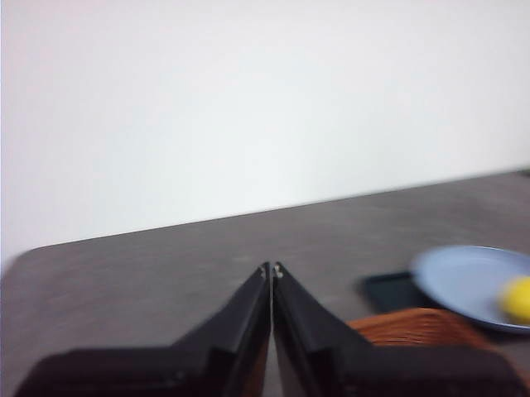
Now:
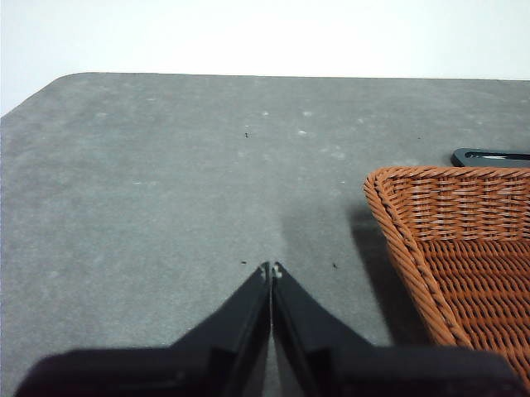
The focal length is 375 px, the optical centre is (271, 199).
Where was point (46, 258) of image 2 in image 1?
out of view
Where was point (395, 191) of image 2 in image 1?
hidden
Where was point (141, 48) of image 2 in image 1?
[78, 220]
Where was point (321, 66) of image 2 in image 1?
[240, 203]
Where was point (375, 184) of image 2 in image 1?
hidden
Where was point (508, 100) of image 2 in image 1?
[391, 208]
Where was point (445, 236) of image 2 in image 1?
hidden
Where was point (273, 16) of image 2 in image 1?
[192, 175]
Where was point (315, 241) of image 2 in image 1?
out of view
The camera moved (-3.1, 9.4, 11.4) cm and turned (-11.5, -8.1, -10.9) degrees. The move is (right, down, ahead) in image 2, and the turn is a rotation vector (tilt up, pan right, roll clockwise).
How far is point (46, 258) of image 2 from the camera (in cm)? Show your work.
In image 1: out of view, so can't triangulate
Estimated depth ≈ 30.1 cm
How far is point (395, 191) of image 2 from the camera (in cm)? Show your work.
In image 1: hidden, so can't triangulate
Estimated depth ≈ 30.9 cm
